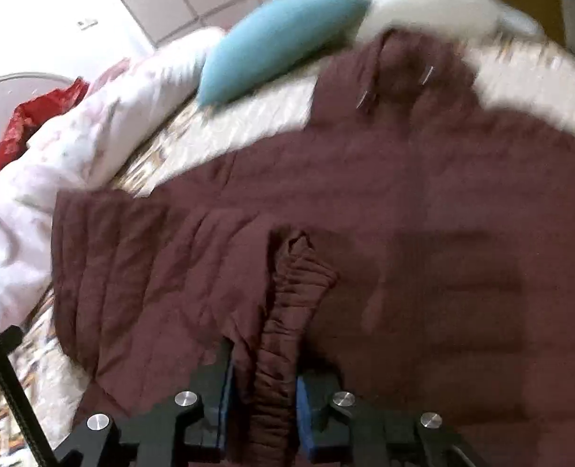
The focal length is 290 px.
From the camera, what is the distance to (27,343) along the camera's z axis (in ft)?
1.01

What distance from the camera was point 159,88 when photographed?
64.0 centimetres

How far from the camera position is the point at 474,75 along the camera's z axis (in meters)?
0.23

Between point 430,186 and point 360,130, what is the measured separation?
0.320 feet

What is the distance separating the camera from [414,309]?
5.84 inches

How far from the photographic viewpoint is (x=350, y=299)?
0.551ft

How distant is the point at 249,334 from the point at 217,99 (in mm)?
566

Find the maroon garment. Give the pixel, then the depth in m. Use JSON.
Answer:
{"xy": [289, 301], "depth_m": 0.116}

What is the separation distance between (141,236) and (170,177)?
0.14 metres

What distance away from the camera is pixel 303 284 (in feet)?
0.40

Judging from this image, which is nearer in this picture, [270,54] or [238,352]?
[238,352]

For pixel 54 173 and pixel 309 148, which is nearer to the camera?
pixel 309 148

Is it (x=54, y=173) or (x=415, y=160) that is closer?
(x=415, y=160)

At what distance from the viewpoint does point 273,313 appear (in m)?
0.11

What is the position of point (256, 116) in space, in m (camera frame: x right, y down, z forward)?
(-0.048, -0.197, 0.458)

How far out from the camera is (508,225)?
154 millimetres

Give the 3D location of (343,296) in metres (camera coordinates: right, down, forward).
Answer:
(0.034, 0.037, 0.171)

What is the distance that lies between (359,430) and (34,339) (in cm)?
50.0
